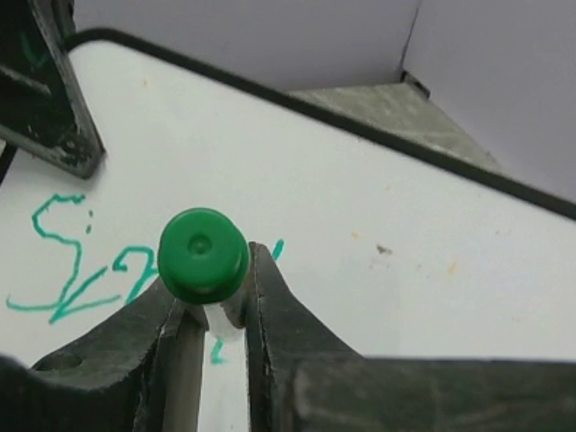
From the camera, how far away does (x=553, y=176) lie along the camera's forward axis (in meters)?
0.587

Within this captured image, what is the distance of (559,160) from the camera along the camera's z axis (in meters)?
0.577

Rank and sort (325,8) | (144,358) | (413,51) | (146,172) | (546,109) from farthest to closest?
(413,51) → (325,8) → (546,109) → (146,172) → (144,358)

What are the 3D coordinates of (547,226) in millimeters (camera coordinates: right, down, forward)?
(88, 3, 200)

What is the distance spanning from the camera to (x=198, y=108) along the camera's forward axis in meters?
0.220

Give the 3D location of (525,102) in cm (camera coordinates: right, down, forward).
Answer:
(24.5, -11.8, 60.3)

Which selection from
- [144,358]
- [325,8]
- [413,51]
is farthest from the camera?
[413,51]

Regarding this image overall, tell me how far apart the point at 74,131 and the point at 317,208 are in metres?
0.099

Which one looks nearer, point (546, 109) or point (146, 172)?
point (146, 172)

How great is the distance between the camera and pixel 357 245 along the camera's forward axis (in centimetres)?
20.6

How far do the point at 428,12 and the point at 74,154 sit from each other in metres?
0.608

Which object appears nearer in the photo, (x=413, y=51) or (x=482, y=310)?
(x=482, y=310)

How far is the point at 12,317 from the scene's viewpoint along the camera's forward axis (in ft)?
0.716

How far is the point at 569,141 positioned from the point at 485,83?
0.127 metres

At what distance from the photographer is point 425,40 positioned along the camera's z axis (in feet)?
2.397

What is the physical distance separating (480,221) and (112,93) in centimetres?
14.8

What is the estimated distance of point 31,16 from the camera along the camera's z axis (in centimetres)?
21.5

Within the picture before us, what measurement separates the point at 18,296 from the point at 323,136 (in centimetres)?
13.4

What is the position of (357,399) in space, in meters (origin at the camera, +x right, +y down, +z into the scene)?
(0.004, 0.011, 0.034)

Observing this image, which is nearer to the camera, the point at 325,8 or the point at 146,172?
the point at 146,172

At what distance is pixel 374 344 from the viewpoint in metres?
0.201

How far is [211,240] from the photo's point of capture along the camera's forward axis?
94 millimetres
